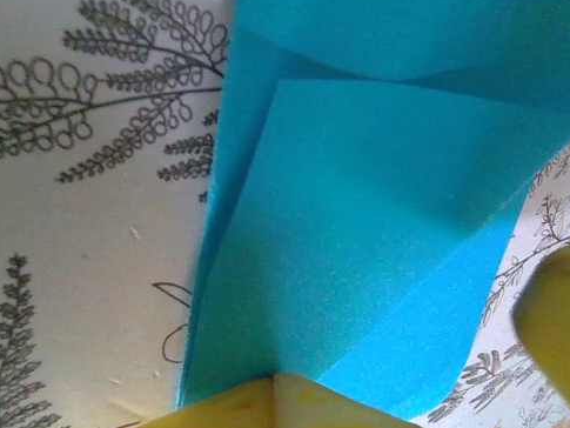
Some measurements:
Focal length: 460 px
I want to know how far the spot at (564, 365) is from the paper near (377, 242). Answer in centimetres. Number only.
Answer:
3.6
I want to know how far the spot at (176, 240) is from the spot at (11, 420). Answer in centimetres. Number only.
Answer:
3.4
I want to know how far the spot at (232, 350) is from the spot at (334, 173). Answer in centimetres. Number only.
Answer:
3.5
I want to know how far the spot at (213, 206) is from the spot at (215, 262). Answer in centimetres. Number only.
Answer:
1.0
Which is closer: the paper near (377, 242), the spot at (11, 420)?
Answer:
spot at (11, 420)
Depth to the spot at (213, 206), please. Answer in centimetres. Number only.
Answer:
6.6
